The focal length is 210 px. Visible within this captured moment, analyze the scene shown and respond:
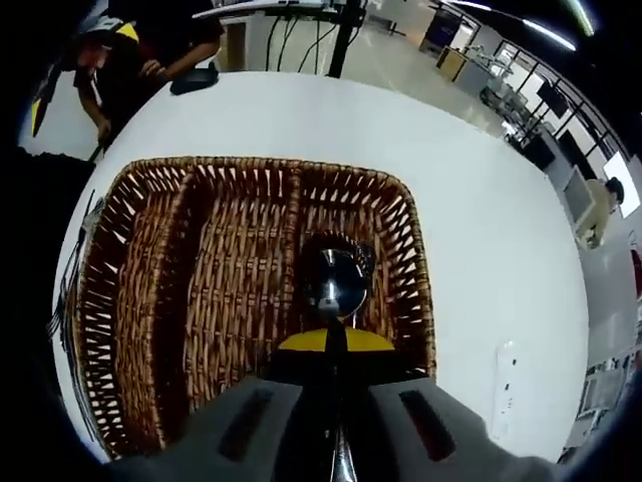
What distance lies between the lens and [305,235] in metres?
0.164

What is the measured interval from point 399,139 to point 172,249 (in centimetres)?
28.2

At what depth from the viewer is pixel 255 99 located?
246 millimetres

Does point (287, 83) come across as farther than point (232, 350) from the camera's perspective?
Yes

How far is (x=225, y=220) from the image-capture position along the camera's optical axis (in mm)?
157

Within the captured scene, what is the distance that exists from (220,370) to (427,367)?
13.4 centimetres

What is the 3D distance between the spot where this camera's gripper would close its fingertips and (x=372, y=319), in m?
0.023

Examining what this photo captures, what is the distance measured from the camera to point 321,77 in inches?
12.24

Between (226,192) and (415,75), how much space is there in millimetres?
3754

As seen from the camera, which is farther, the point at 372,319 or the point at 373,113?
the point at 373,113

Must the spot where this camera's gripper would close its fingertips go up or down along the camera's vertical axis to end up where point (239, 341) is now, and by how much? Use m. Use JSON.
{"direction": "down", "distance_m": 0.019}

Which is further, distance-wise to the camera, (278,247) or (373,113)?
(373,113)

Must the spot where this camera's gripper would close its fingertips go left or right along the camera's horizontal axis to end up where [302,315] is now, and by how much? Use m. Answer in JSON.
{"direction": "left", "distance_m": 0.032}

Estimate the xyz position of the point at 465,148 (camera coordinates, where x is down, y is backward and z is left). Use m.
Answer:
(-0.154, -0.298, -0.236)

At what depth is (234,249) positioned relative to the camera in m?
0.149

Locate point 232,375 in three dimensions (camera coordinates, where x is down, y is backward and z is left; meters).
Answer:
(0.097, -0.109, 0.069)

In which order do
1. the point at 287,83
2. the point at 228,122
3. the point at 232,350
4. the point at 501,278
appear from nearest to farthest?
1. the point at 232,350
2. the point at 501,278
3. the point at 228,122
4. the point at 287,83

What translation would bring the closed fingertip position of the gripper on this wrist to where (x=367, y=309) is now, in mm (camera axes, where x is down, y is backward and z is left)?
(-1, -16, -14)

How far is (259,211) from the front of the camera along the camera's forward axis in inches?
6.54

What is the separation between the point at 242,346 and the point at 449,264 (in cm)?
19.3

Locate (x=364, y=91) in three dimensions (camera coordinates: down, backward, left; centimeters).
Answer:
(-25.1, -30.8, -5.6)

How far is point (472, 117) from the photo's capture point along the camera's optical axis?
222.9cm

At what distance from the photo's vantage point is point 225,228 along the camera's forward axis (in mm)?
154

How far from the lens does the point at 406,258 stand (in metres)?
0.136

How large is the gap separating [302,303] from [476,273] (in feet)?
0.590

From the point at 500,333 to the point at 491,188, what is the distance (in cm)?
22.3

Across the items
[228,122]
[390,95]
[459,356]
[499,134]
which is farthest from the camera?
[499,134]
